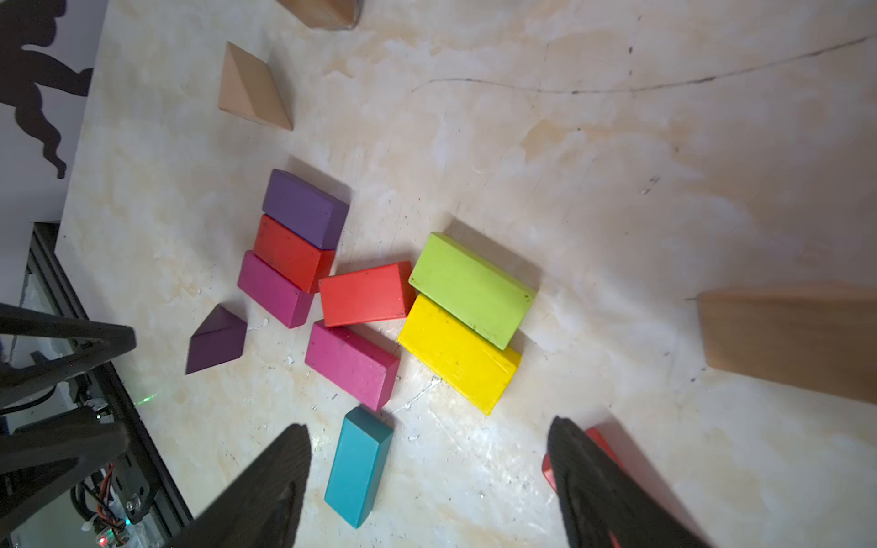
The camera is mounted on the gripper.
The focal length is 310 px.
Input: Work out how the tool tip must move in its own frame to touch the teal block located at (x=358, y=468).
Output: left 1.7 inches / down 4.1 inches / forward 2.2 inches
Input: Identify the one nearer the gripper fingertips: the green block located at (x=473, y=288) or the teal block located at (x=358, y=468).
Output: green block
